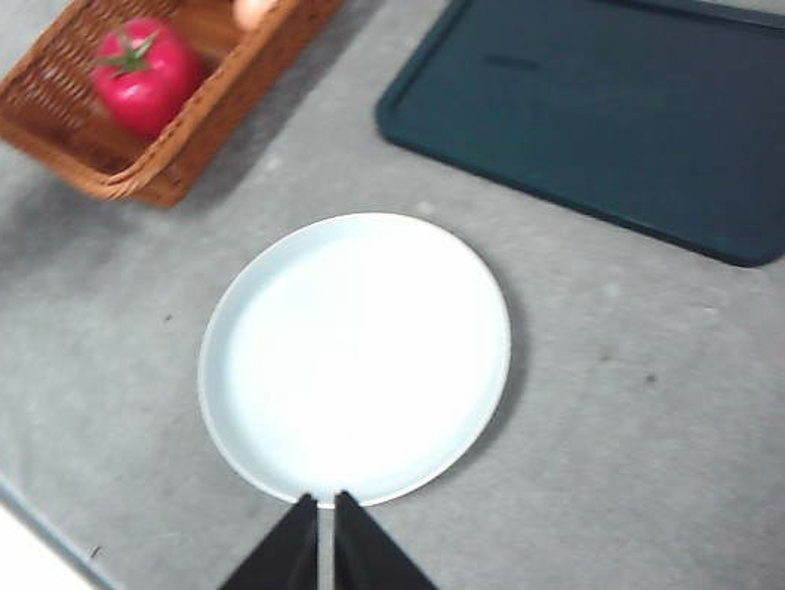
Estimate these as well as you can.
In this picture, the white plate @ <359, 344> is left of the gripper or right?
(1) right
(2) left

1

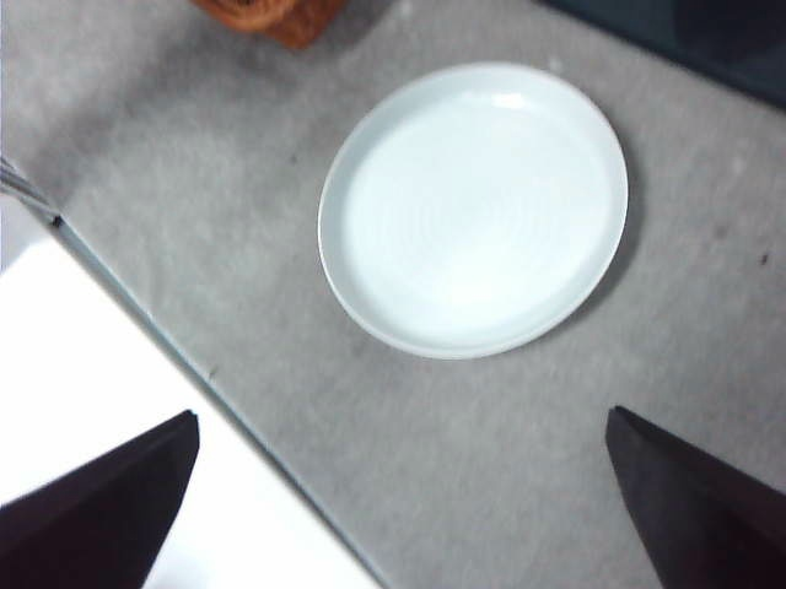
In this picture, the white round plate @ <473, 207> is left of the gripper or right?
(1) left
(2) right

2

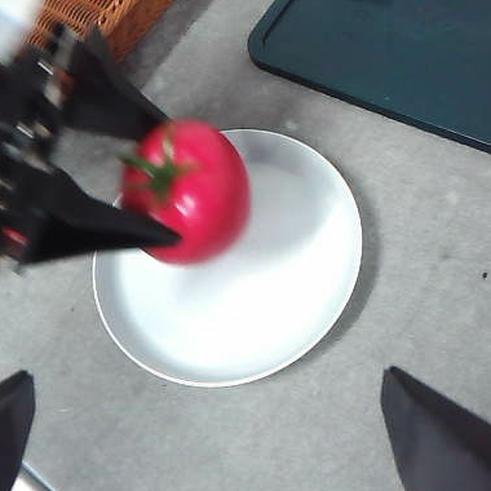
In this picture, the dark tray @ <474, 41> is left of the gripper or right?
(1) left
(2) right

2

